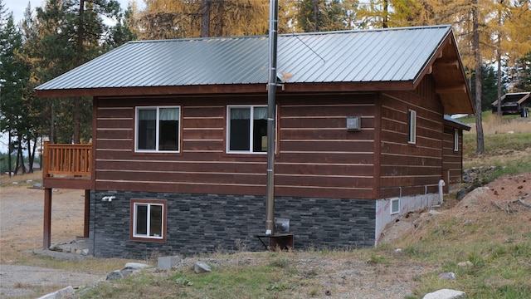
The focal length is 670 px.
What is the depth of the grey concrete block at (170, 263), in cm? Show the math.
Endpoints: (156, 262), (180, 261)
Actual span ≈ 35.4 cm
Span in the image = √((180 − 156)² + (262 − 261)²) = 24 px
Depth = focal length × actual span / span in the image = 670 × 35.4 / 24 = 988.2 cm
